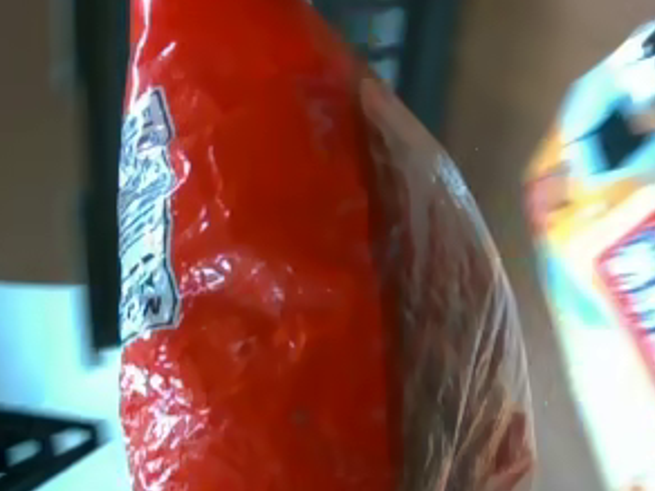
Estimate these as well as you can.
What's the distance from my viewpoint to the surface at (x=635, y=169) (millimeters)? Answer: 241 mm.
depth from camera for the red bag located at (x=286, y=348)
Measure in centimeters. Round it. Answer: 7 cm.
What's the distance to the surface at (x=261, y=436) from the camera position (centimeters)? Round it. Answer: 7 cm.
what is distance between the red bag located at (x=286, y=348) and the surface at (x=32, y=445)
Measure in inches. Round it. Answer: 15 in.
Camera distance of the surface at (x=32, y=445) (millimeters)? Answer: 407 mm.
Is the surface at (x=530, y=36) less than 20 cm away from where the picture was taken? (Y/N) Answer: N.
